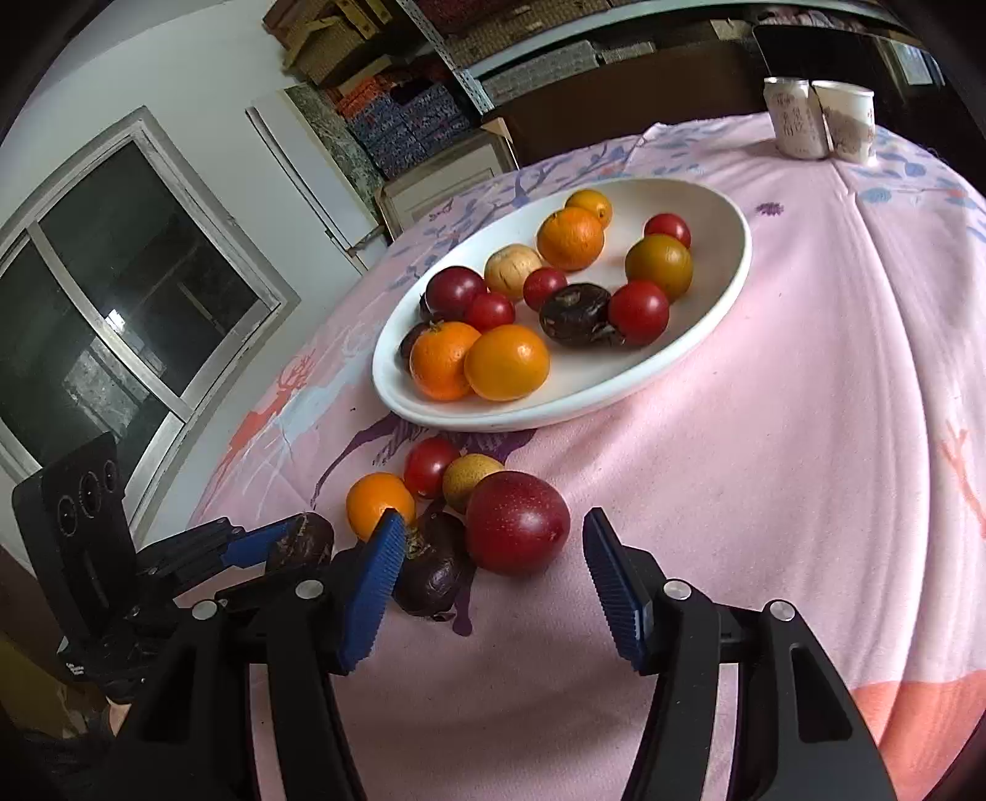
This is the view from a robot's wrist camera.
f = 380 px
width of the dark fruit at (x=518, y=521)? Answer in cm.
3.5 centimeters.
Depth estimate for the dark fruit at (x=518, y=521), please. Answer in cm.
11.9 centimeters.
